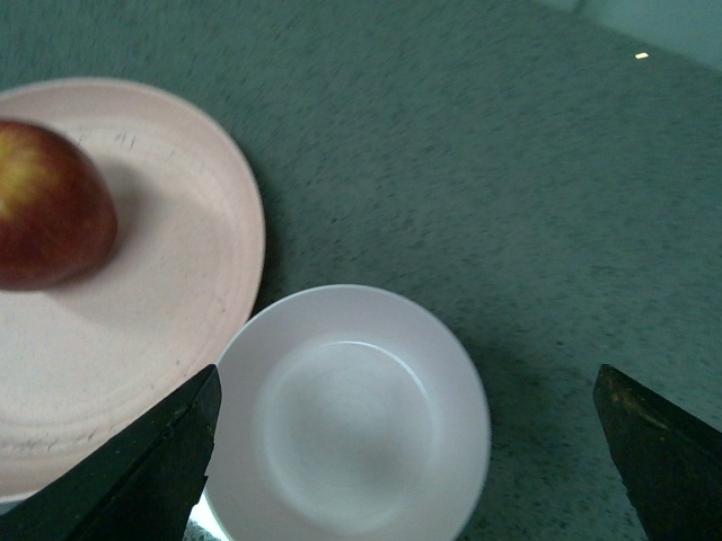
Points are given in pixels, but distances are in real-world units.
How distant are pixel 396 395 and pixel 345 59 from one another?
8.50 inches

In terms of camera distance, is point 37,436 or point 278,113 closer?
point 37,436

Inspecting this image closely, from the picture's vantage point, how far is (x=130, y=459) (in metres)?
0.071

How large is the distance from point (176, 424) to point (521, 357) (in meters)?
0.191

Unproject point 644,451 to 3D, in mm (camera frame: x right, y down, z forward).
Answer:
(54, 33, 84)

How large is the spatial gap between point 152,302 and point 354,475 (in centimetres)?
13.6

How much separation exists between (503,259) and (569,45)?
0.541 feet

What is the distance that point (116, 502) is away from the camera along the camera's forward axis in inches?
2.57

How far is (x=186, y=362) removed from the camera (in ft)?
0.738

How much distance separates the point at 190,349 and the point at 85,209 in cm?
8.3

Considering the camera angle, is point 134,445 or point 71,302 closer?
point 134,445

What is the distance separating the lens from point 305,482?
0.211 meters

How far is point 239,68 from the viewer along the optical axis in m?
0.291

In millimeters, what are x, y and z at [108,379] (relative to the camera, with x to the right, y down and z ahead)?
(-127, 52, 224)

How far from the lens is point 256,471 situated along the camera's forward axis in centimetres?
20.3

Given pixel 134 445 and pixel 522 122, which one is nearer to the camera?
pixel 134 445

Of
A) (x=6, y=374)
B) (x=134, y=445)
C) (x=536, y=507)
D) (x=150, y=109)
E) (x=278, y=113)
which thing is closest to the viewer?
(x=134, y=445)

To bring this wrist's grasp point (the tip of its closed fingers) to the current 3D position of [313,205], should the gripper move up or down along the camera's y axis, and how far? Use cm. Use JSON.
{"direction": "up", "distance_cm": 6.3}

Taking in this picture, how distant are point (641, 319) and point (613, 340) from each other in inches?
0.82

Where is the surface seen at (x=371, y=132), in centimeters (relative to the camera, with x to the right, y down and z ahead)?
(0.6, -8.8, 27.5)

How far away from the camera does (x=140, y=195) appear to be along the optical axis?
25.6cm

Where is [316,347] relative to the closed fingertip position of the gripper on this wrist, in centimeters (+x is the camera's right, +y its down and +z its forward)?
(-2.9, 1.2, 11.5)

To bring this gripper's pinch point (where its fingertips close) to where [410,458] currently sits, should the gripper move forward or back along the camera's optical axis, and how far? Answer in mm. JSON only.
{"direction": "forward", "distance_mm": 109}

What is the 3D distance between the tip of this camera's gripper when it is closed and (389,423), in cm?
12.7

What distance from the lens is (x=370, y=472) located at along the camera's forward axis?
0.692ft

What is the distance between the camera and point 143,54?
296 mm

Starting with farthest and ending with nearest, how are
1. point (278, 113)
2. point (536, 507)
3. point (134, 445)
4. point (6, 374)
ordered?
point (278, 113), point (6, 374), point (536, 507), point (134, 445)
